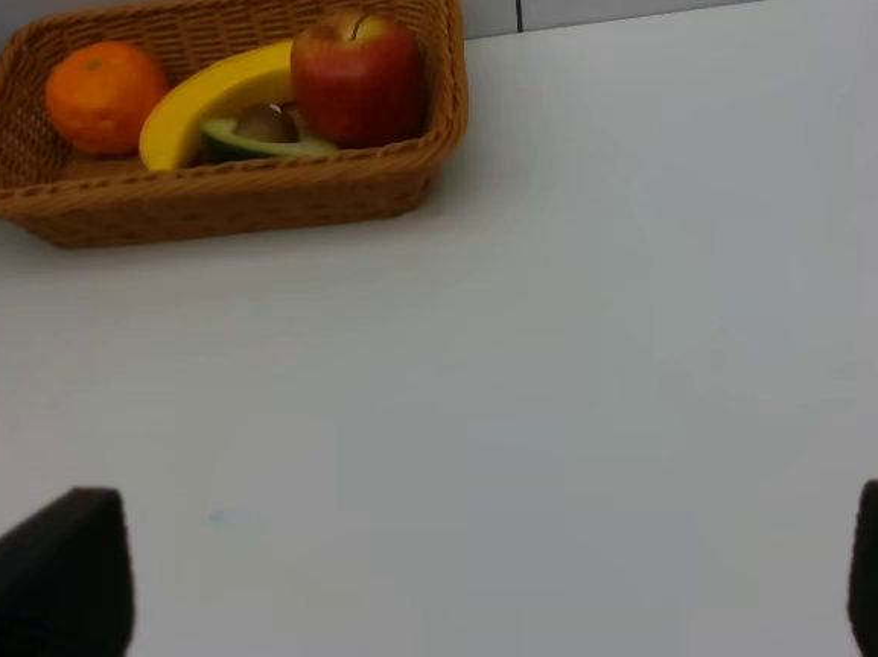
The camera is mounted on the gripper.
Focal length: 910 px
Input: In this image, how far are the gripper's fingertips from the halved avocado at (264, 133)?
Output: Looks like 43.6 cm.
